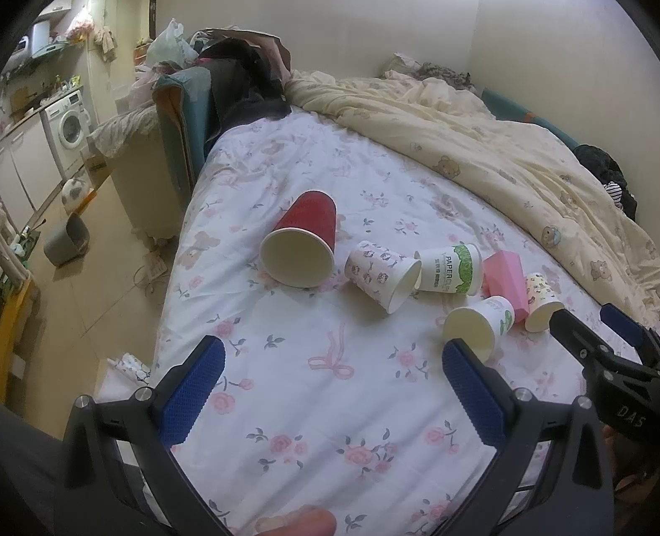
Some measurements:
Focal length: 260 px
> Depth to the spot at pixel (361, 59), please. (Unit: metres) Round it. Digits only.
1.17
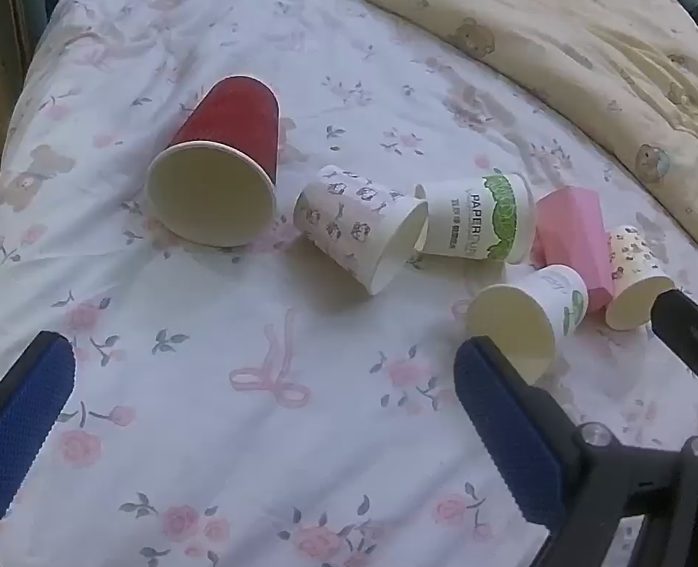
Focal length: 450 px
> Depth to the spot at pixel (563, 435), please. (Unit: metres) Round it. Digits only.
0.08
